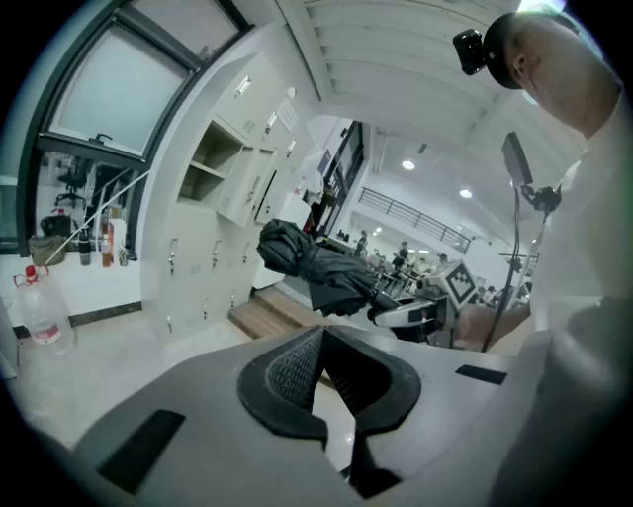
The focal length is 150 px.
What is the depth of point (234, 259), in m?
1.061
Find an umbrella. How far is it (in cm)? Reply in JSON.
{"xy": [341, 285], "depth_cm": 22.1}
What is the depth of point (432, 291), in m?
0.220
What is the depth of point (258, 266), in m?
1.392
